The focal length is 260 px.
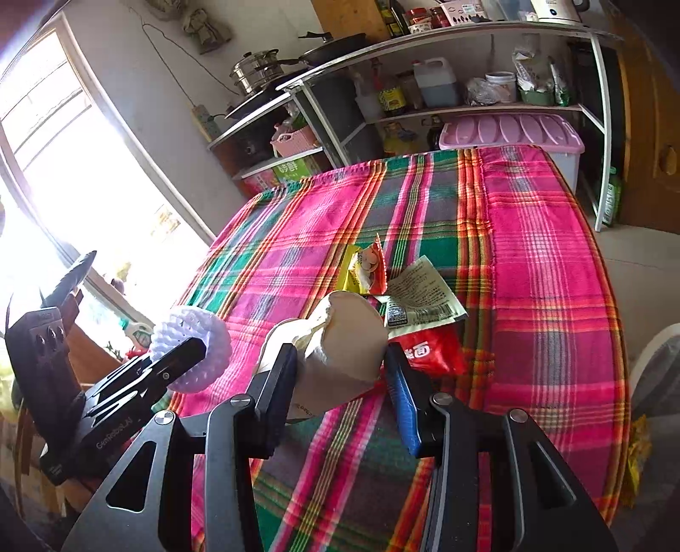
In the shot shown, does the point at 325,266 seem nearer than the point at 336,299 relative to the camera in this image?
No

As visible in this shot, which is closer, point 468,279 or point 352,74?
point 468,279

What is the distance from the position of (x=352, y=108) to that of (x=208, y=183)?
84.4 cm

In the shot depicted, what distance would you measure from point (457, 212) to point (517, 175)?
10.6cm

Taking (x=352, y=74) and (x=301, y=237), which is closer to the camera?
(x=301, y=237)

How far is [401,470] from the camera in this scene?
0.125m

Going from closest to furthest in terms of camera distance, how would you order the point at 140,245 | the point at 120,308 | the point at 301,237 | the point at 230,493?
the point at 230,493 → the point at 301,237 → the point at 120,308 → the point at 140,245

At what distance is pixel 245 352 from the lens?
0.252 meters

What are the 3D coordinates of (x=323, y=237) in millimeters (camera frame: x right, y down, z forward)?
(-19, -59, 317)

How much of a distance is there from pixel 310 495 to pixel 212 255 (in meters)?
0.434

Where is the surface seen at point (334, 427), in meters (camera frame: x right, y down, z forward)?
(-0.003, 0.099, 0.163)

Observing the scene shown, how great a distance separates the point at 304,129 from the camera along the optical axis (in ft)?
2.897

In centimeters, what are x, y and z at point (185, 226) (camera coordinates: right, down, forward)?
(-87.2, -34.1, 128.2)

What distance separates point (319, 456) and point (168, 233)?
3350 millimetres

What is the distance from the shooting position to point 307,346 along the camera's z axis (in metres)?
0.118

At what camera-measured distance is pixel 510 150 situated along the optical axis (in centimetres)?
26.5

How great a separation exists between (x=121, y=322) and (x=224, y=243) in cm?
106.6

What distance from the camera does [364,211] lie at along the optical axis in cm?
31.9

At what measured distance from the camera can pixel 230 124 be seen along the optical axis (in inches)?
45.51

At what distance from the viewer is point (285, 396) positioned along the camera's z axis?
92 mm

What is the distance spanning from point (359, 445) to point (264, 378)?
0.318 feet

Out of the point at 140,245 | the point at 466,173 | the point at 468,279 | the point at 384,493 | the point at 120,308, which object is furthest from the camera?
the point at 140,245

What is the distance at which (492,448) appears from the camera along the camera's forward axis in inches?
2.37
